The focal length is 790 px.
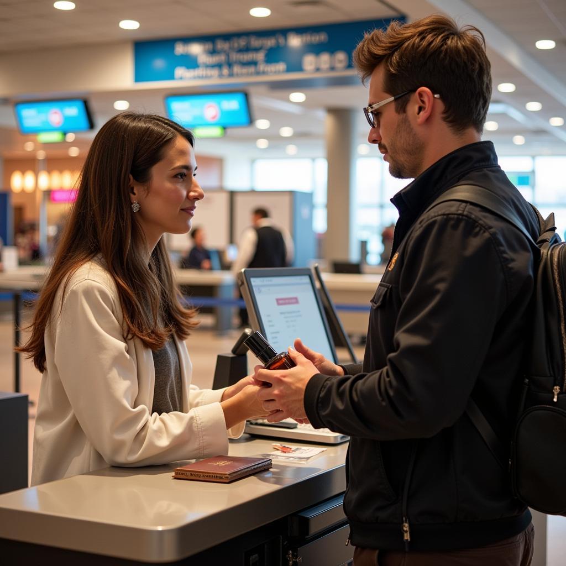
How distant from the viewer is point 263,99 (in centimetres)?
1245

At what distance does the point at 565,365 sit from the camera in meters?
1.33

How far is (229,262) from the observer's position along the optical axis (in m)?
13.8

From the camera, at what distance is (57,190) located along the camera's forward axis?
19.1 metres

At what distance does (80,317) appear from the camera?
5.62ft

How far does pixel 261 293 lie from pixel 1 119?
49.1 feet

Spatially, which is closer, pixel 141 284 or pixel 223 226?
pixel 141 284

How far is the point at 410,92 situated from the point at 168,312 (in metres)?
0.97

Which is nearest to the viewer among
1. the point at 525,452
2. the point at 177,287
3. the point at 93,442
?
the point at 525,452

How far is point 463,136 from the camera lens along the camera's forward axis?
146 centimetres

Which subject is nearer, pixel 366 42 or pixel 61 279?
pixel 366 42

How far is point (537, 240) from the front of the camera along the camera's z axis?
1475 millimetres

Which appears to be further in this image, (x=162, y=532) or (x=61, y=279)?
(x=61, y=279)

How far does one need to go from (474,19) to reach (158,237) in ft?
20.7

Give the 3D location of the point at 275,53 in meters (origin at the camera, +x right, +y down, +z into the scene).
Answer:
(-0.08, -2.43, 8.38)

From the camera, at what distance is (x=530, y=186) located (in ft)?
65.7

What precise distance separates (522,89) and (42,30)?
6.08 metres

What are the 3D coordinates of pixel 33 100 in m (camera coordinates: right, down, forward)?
(-3.25, -2.37, 10.33)

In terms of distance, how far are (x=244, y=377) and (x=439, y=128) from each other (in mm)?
1112

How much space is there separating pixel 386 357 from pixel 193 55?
800cm

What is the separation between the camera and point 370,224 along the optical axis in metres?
21.9

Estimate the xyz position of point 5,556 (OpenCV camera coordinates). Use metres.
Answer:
(-0.55, 0.54, 1.58)

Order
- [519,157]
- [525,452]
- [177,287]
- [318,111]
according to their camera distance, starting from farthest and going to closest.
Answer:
[519,157], [318,111], [177,287], [525,452]
